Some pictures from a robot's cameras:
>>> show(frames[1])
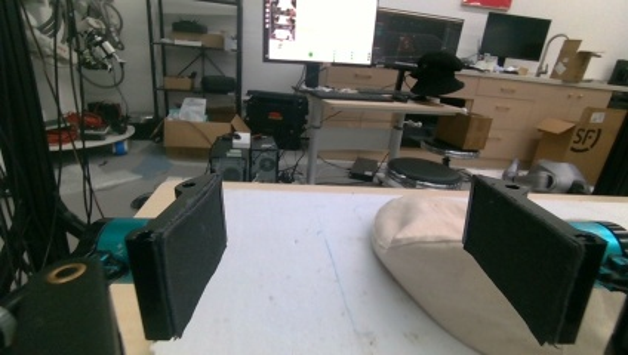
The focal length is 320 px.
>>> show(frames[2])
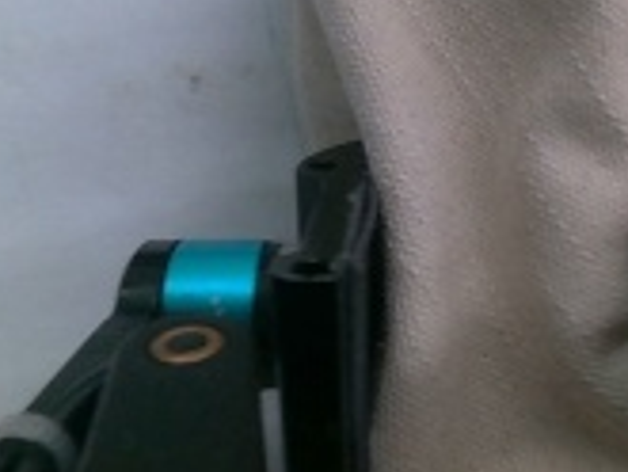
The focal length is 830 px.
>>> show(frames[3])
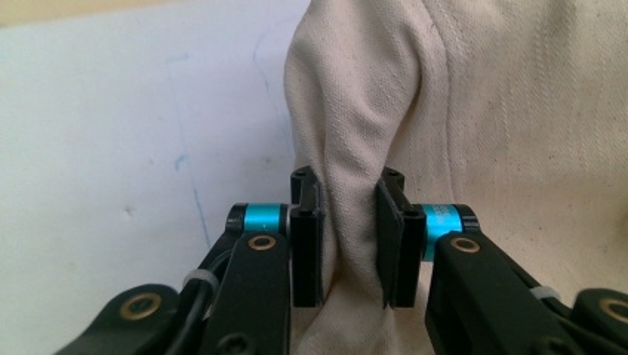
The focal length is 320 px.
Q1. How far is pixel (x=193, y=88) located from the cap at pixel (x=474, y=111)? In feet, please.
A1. Somewhere around 0.5 feet.

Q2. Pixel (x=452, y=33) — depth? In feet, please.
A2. It's 0.3 feet away.

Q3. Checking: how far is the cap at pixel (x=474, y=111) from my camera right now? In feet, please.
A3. Somewhere near 0.4 feet.

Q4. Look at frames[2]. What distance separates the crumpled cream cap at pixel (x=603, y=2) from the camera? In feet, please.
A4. 0.3 feet, roughly.

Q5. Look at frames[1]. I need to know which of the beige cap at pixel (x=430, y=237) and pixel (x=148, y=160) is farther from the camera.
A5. The farther one is pixel (x=148, y=160).

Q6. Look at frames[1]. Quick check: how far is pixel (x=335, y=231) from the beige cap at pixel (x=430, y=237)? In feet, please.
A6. My estimate is 0.5 feet.

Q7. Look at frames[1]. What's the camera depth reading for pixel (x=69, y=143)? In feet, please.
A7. It's roughly 7.1 feet from the lens.

